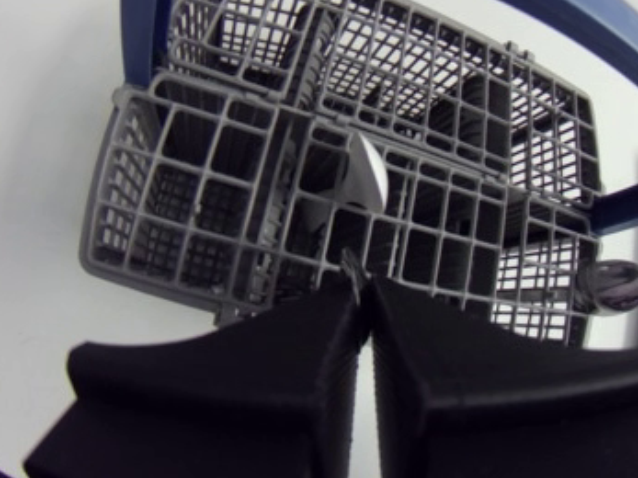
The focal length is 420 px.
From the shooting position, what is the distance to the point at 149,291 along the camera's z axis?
12.5cm

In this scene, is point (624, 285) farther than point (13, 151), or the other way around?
point (13, 151)

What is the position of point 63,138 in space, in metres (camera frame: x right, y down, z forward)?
(-0.167, -0.057, 0.228)

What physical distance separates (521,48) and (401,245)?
1.013 feet

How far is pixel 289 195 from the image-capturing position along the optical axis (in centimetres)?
13.9

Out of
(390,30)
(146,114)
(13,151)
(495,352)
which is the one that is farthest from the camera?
(13,151)

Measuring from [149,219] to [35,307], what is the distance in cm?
15.9

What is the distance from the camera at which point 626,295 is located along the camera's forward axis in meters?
0.149

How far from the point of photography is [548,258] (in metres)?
0.168

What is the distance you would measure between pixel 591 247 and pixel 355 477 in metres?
0.207

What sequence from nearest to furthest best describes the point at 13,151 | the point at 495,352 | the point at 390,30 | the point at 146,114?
the point at 495,352 → the point at 146,114 → the point at 390,30 → the point at 13,151

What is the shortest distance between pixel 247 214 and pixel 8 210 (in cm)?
19.5

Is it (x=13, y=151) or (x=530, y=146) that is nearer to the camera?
(x=530, y=146)

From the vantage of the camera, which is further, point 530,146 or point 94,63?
point 94,63

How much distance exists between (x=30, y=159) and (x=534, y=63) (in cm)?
30.6

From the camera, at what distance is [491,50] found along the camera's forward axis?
17.6cm

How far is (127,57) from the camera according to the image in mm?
112

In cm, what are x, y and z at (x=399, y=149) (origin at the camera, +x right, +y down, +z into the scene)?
(3.0, -3.3, 15.1)

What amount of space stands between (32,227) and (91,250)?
0.480 feet

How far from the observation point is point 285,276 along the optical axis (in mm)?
142

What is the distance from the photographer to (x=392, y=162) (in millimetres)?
156

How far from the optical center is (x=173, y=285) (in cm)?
12.6

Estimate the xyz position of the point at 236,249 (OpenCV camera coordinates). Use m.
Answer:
(-0.027, 0.004, 0.133)
